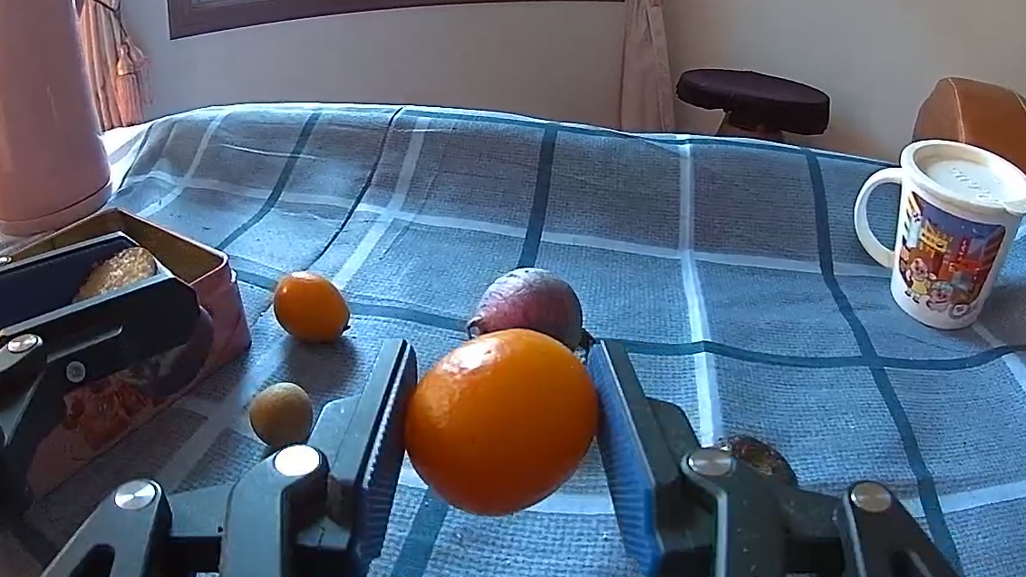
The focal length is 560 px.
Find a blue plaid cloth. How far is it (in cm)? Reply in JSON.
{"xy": [763, 401], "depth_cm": 23.3}
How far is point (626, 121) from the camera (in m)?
2.466
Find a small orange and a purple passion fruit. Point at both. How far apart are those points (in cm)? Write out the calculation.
Small orange: pixel (309, 306), depth ≈ 26.8 cm
Purple passion fruit: pixel (528, 303), depth ≈ 24.1 cm
Difference across the image ≈ 10.9 cm
Depth difference = 26.8 - 24.1 = 2.7 cm
Straight-line distance = √(difference across the image² + depth difference²) = √(10.9² + 2.7²) = 11.2 cm
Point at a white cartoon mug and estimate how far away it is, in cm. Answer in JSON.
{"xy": [943, 233], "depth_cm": 24.9}
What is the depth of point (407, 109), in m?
0.471
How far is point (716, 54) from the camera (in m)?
2.361
